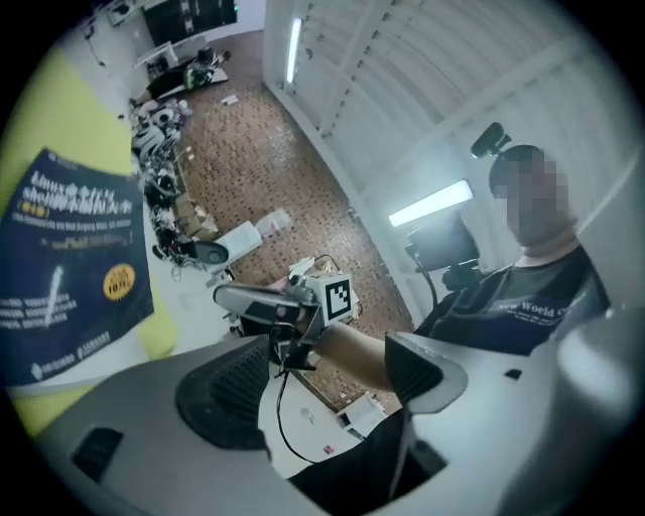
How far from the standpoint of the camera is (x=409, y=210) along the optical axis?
67.80 inches

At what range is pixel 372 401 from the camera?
7.368 ft

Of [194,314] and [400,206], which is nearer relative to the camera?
[194,314]

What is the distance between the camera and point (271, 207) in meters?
2.34

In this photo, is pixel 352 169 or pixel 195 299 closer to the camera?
pixel 195 299

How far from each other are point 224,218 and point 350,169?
97.47 inches

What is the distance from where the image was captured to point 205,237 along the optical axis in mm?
1755

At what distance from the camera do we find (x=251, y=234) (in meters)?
1.97

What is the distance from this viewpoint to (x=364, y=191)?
2.58 m

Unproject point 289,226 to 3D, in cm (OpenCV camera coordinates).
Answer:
(-57.2, -53.7, 224.9)

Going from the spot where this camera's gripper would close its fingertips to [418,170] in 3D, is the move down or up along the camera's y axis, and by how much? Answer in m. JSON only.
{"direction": "up", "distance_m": 1.249}

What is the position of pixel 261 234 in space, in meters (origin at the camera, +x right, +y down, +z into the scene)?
(-0.963, -0.400, 2.118)

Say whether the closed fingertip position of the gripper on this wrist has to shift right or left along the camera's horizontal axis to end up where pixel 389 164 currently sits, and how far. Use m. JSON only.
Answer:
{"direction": "right", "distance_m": 0.920}

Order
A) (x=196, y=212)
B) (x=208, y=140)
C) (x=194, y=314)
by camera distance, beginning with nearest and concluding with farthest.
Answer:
(x=194, y=314)
(x=196, y=212)
(x=208, y=140)

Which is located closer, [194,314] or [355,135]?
[194,314]

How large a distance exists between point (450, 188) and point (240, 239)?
8.207 feet

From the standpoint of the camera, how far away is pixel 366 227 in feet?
9.06

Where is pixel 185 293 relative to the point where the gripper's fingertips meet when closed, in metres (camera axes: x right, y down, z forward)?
(-1.384, 0.259, 1.053)

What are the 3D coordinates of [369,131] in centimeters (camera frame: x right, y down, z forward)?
(63.2, -197.7, 187.1)

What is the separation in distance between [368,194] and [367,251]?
3.409 ft

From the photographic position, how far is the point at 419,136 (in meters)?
1.35

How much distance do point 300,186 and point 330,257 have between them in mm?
1358

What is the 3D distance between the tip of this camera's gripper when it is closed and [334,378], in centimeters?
301.9

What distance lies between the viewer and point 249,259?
88.02 inches

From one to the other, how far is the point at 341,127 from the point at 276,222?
210.2cm

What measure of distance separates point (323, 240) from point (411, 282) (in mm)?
2082

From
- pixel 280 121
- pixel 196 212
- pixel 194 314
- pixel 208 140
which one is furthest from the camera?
pixel 280 121
